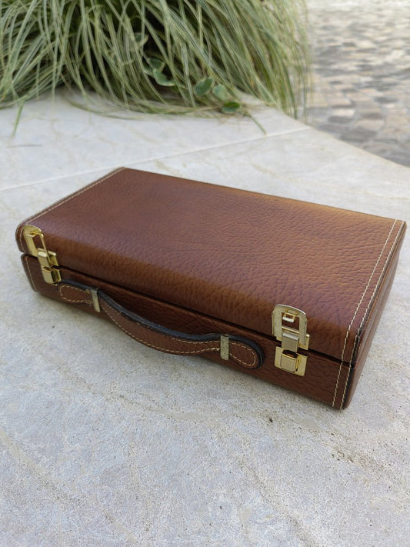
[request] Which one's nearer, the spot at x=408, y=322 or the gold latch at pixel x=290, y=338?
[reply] The gold latch at pixel x=290, y=338
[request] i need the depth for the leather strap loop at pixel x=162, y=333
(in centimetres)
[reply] 50.1 cm
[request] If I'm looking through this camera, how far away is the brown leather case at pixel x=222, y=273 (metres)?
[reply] 0.488 m
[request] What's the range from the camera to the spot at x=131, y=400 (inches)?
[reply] 19.8 in
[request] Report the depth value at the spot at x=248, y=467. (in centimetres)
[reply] 45.9 cm
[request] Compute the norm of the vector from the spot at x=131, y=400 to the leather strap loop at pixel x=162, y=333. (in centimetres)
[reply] 5.3 cm
